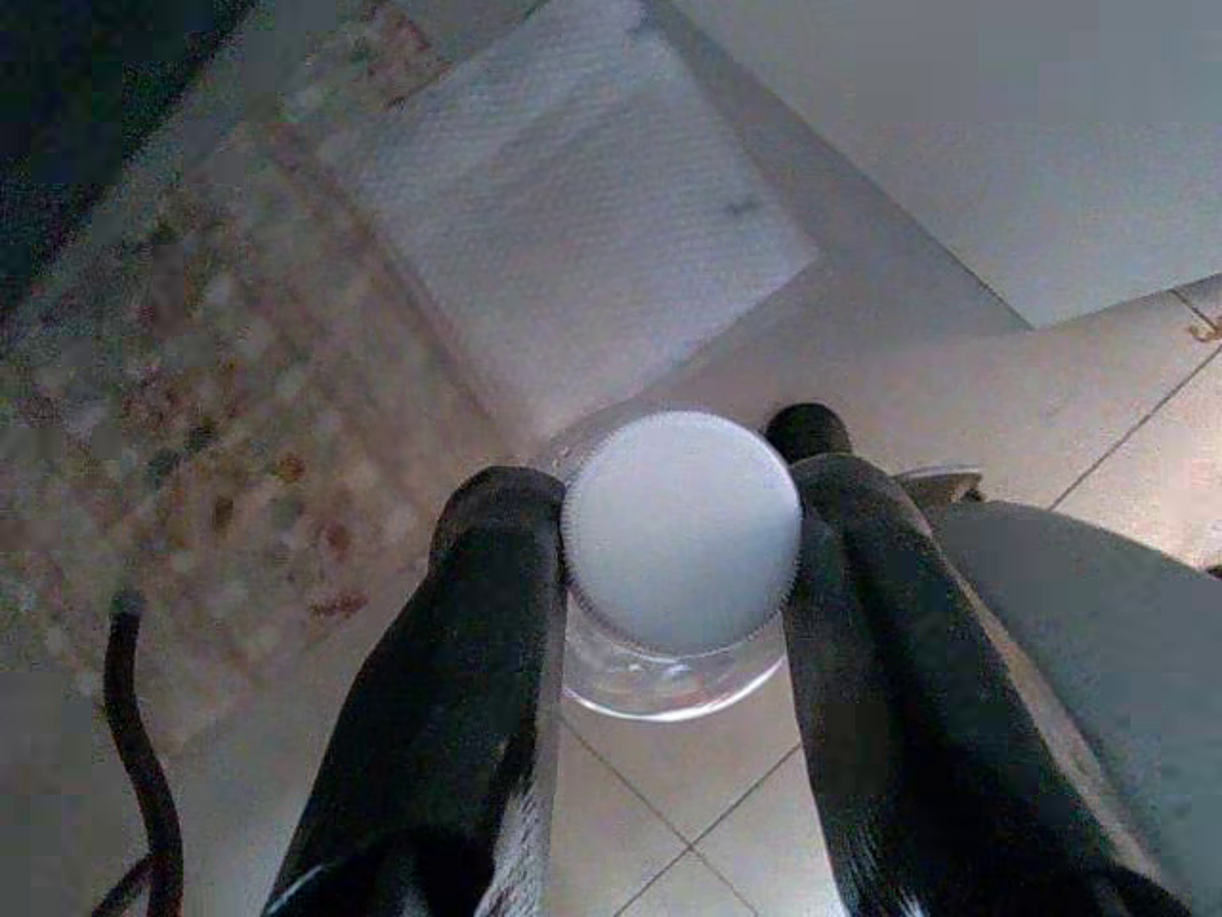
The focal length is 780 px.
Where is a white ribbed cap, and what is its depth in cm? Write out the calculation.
Location: (680, 507)
Edges: (682, 413), (682, 654)
Size in the image = 654 - 413 = 241 px
Physical size ≈ 2.7 cm
Distance = focal length × physical size / size in the image = 780 × 2.7 / 241 = 8.7 cm
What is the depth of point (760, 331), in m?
0.601
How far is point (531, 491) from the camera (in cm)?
9.0
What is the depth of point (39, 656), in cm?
71.9
